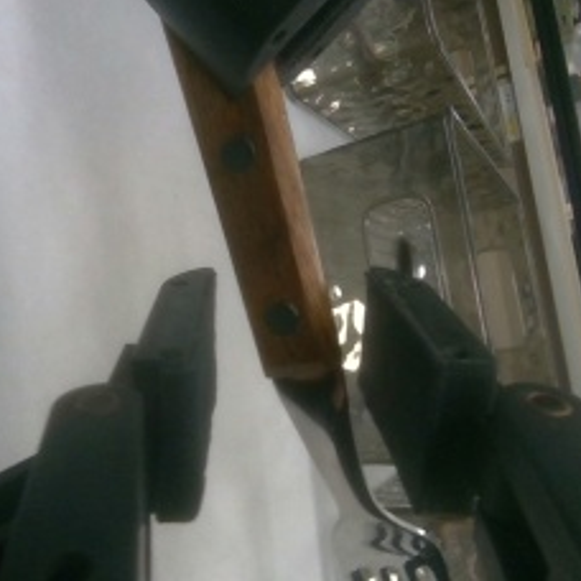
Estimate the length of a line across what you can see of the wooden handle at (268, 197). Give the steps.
Physical size ≈ 1.3 cm
Edges: (220, 212), (301, 188)
Apparent size = sqrt((301 - 220)^2 + (212 - 188)^2) = 84 px
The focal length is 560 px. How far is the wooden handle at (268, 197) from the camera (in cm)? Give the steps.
Distance = focal length * physical size / apparent size = 560 * 1.3 / 84 = 8.7 cm
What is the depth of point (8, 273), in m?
0.132
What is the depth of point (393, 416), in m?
0.080
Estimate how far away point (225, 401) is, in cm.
19.4
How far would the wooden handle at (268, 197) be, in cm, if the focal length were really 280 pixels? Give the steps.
Distance = focal length * physical size / apparent size = 280 * 1.3 / 84 = 4.3 cm
